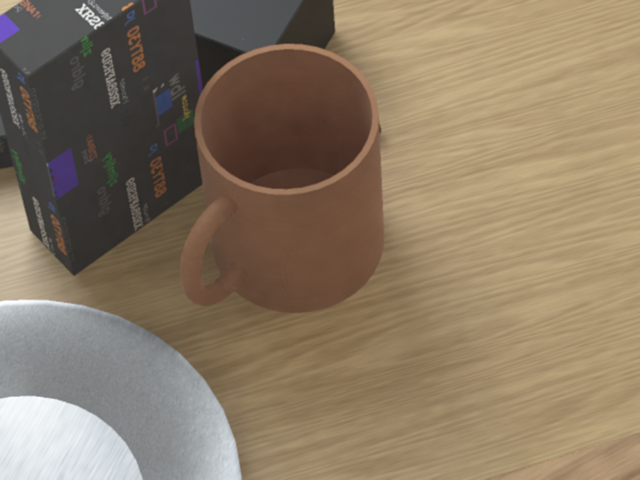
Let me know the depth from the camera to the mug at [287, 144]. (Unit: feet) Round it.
4 feet
